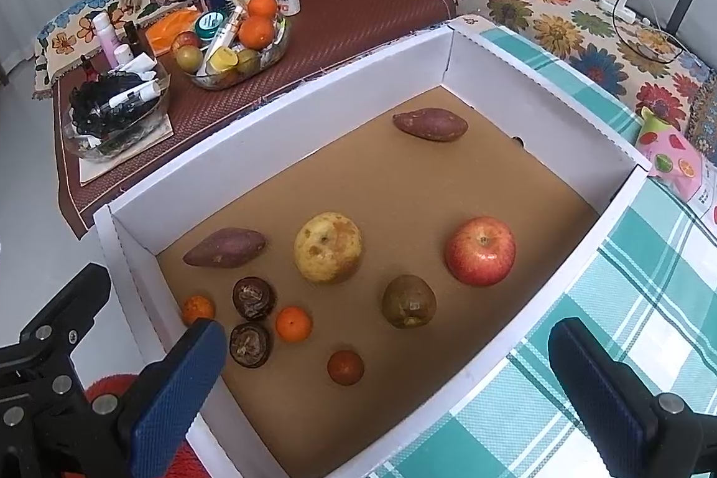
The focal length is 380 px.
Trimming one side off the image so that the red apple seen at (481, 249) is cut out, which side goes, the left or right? right
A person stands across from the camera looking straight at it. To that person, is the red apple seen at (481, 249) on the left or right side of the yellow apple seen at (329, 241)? left
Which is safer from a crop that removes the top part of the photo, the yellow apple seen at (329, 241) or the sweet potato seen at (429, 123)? the yellow apple
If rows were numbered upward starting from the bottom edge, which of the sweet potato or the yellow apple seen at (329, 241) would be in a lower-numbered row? the yellow apple
